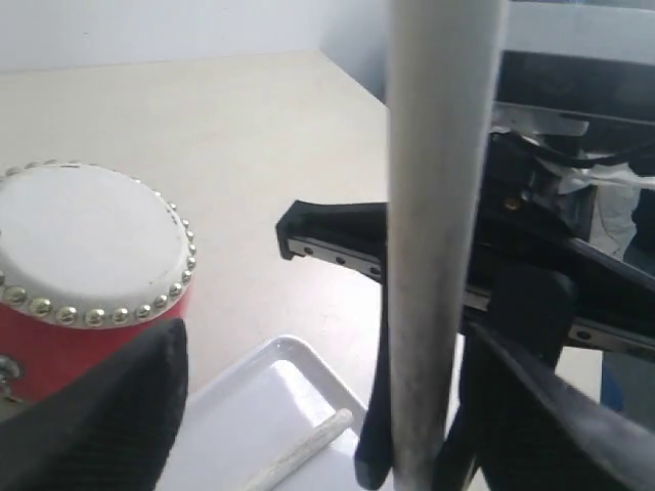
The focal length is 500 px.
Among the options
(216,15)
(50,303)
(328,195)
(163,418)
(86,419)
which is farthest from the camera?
(216,15)

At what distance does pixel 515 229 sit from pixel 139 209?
0.806ft

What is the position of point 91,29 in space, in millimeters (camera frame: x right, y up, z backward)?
(-270, 223, -587)

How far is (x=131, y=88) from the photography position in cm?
62.3

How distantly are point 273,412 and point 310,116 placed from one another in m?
0.529

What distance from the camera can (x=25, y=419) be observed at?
0.074 meters

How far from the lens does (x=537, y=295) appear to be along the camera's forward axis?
0.156 m

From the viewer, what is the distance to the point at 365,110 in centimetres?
94.3

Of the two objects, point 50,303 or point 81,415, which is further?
point 50,303

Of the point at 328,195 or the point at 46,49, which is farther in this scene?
the point at 328,195

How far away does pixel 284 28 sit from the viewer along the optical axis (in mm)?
911

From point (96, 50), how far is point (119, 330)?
1.499 feet

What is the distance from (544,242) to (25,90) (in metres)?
0.547

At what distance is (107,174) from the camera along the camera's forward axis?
340mm

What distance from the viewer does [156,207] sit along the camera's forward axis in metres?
0.338

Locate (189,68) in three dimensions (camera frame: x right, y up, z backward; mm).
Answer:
(-196, 223, -731)

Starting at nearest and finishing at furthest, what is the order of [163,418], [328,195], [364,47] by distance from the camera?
1. [163,418]
2. [328,195]
3. [364,47]

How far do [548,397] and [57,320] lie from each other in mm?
248

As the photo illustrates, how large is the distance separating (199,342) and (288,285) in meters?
0.122

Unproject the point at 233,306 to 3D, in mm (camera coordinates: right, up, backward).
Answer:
(-83, -76, -454)

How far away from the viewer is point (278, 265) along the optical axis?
1.716 ft

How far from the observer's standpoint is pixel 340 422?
16.18 inches

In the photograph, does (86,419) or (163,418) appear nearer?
(86,419)
